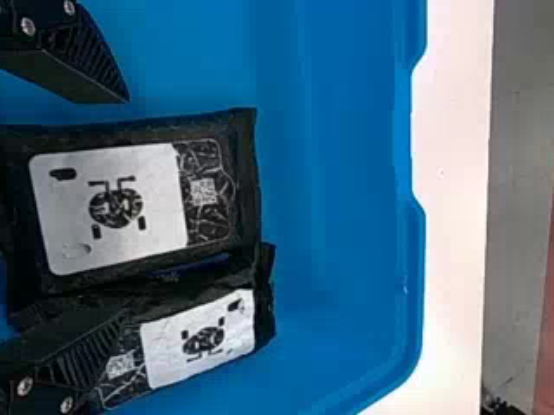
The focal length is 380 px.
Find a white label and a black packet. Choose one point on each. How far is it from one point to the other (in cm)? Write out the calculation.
White label: pixel (199, 338), depth ≈ 21.0 cm
Black packet: pixel (80, 185), depth ≈ 17.4 cm
Difference across the image ≈ 9.7 cm
Depth difference = 21.0 - 17.4 = 3.6 cm
Distance = sqrt(difference across the image^2 + depth difference^2) = sqrt(9.7^2 + 3.6^2) = 10.3 cm
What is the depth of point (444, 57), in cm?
30.9
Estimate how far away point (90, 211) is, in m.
0.177
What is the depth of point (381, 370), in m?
0.245
